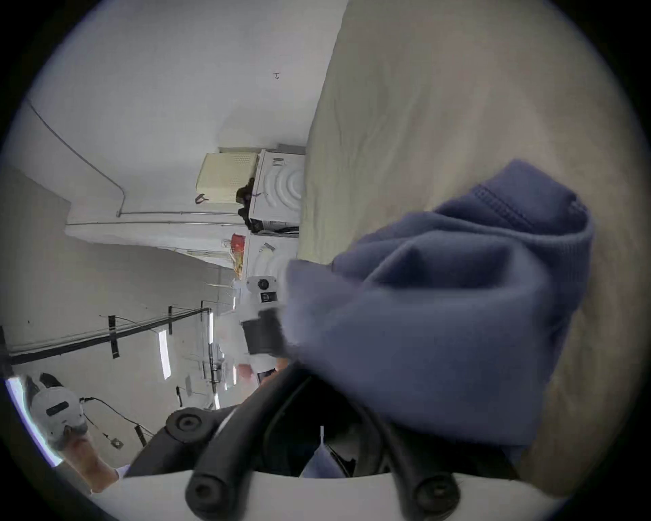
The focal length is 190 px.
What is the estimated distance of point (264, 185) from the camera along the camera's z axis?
121.9cm

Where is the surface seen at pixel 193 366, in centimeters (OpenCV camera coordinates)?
(-242.0, 193.7, 264.3)

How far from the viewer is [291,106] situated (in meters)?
0.938

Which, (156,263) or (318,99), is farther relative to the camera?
(156,263)

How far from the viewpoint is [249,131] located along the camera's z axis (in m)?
1.135

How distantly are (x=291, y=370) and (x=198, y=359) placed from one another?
13.095ft

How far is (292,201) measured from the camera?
48.20 inches

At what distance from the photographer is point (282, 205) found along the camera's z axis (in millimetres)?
1211

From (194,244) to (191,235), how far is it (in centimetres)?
12.1

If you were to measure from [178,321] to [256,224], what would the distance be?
2.846 meters

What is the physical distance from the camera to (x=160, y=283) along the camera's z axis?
244.8 cm

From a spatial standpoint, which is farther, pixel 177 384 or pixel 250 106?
pixel 177 384

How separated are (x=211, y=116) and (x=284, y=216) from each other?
2.961 feet

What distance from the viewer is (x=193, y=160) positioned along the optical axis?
1.343 meters

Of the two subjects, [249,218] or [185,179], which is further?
[185,179]

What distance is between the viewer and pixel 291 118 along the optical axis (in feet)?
3.448

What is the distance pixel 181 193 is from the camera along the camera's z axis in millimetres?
1917

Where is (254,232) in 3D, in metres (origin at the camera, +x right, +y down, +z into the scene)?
(-0.484, -0.193, 1.242)

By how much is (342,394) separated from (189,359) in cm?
398.0

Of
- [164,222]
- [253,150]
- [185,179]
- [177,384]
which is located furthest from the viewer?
[177,384]

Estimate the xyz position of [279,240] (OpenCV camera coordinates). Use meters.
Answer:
(-0.289, -0.130, 1.183)

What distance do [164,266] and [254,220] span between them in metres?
2.731

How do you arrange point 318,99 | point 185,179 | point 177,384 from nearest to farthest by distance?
point 318,99 < point 185,179 < point 177,384
